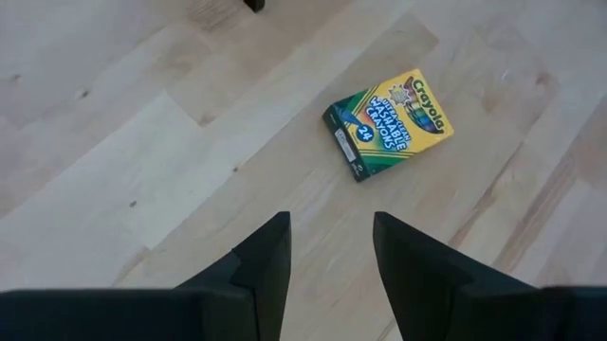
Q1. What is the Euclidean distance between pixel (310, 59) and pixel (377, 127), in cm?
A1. about 9.7 cm

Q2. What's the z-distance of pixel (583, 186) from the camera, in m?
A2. about 0.333 m

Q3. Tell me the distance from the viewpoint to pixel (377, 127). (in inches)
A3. about 10.5 in

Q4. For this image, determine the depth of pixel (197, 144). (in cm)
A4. about 26.1 cm

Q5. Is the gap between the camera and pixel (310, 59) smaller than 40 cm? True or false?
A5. true

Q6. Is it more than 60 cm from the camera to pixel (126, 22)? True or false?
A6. false

